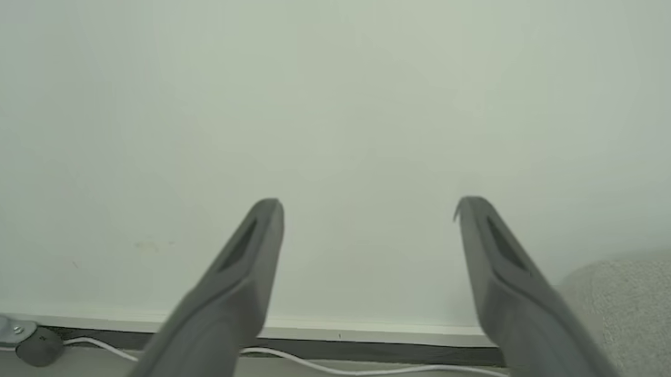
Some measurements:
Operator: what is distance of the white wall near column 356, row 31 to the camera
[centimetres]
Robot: 40.2
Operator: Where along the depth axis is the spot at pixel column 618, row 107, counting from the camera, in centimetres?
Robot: 40.1
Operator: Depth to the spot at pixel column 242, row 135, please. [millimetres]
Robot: 476
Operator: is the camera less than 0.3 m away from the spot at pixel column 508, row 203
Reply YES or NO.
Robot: NO
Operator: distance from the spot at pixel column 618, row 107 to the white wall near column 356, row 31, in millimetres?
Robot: 253
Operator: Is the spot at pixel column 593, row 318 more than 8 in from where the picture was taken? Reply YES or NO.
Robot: YES
